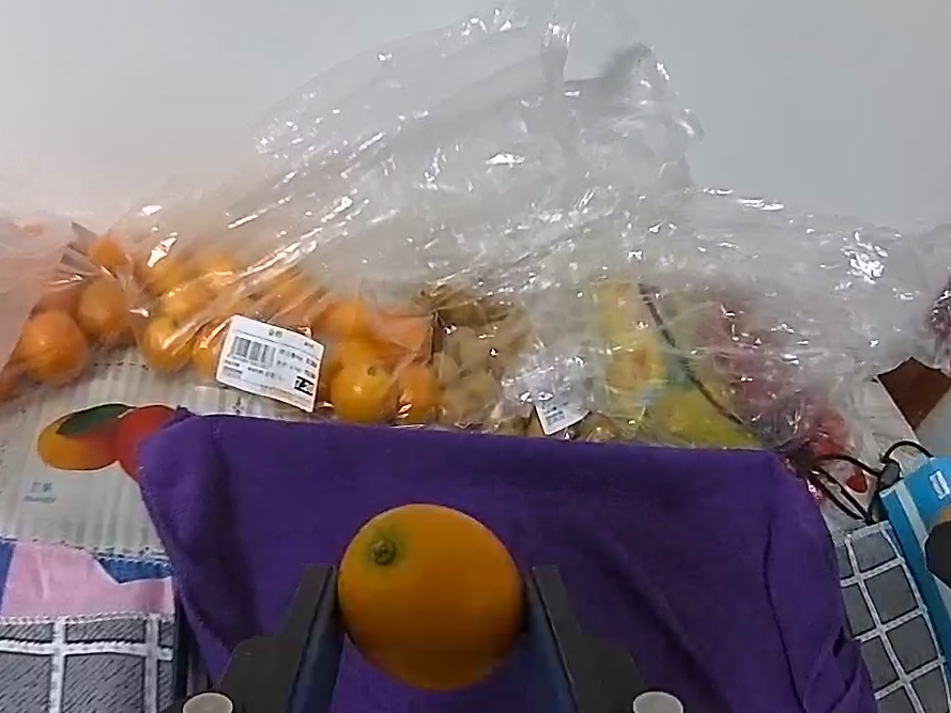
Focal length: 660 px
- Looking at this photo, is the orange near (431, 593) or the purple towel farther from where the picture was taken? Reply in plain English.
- The purple towel, it's more distant.
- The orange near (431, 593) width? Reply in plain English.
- 33 mm or so.
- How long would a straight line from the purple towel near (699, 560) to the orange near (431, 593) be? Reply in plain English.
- I get 283 mm.
